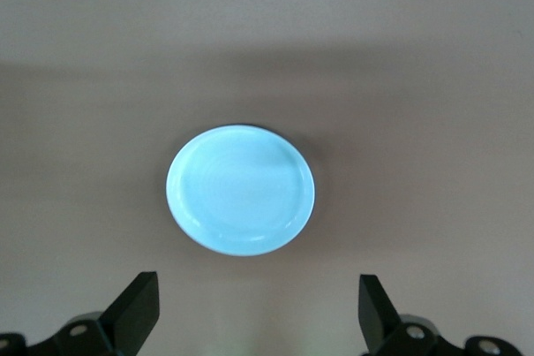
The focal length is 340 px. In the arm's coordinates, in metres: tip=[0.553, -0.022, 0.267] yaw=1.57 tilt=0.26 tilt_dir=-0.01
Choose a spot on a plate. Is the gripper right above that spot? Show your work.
Plate: pixel (240, 183)
Where the gripper would land: (273, 126)
Error right in the image ≈ -0.044 m
Error up in the image ≈ -0.076 m
Image right, in the arm's axes = (cos(yaw), sin(yaw)) = (cos(1.57), sin(1.57)) = (0.001, 1.000)
Image up, in the arm's axes = (-sin(yaw), cos(yaw)) = (-1.000, 0.001)
Move = error right × image right + error up × image up = -0.044 × (0.001, 1.000) + (-0.076) × (-1.000, 0.001) = (0.076, -0.044) m
Target = tip + move = (0.553, -0.022) + (0.076, -0.044) = (0.629, -0.066) m
Distance to move = √(0.076² + (-0.044)²) = 0.088 m
Lined up (within 0.02 m)? 0.088 ≥ 0.02, so no
